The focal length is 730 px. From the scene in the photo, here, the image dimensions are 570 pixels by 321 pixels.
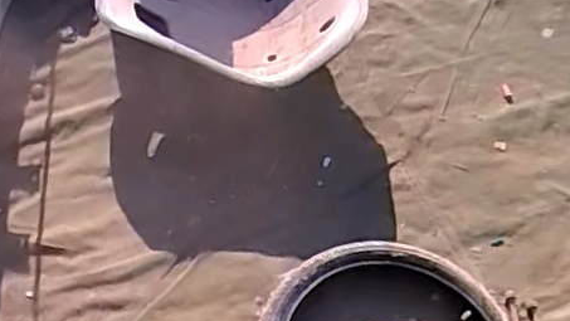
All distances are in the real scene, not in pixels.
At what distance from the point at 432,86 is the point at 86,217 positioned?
2.037ft

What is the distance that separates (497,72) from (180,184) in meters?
0.581

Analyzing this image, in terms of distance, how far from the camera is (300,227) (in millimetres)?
1154

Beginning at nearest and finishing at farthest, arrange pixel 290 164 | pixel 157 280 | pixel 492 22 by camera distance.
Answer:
pixel 157 280, pixel 290 164, pixel 492 22

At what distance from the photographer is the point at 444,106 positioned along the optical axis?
127.2cm

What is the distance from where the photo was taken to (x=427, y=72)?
4.286ft

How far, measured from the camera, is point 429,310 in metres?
1.066

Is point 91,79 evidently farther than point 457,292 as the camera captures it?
Yes

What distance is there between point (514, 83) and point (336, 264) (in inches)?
18.95

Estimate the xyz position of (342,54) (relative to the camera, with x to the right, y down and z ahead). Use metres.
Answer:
(0.093, -0.176, 1.271)

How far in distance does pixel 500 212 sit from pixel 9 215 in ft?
2.499

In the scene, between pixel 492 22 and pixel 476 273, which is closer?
pixel 476 273

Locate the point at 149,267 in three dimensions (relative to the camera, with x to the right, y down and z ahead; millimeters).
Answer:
(-206, 162, 1079)

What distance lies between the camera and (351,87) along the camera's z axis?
1.278m

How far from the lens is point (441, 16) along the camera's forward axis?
4.504 feet

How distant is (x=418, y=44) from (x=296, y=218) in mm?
399

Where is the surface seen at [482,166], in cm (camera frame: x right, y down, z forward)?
(31.3, 1.3, 122.6)

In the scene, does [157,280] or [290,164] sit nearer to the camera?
[157,280]

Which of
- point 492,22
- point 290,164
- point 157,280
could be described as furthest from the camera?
point 492,22

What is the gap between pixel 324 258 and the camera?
1.066m

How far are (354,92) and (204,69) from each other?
0.851 ft

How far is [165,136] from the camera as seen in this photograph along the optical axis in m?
1.216

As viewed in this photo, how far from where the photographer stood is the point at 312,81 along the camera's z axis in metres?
1.245
